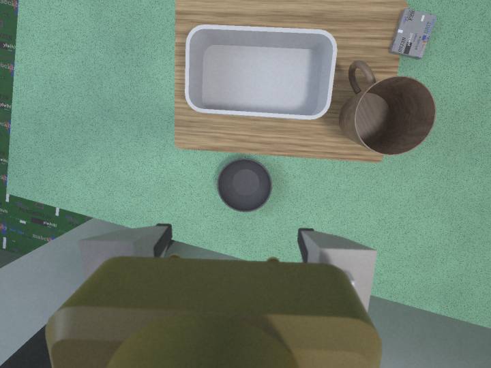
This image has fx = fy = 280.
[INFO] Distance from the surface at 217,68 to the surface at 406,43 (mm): 302 mm
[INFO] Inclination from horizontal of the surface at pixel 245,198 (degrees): 33°
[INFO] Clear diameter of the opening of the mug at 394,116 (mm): 97 mm
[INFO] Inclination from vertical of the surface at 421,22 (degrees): 90°
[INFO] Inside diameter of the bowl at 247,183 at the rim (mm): 92 mm
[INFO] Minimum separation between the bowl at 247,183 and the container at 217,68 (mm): 70 mm
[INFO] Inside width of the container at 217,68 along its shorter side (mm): 107 mm
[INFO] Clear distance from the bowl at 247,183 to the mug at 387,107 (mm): 139 mm
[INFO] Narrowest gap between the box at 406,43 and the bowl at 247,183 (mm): 269 mm
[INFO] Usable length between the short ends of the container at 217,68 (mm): 198 mm
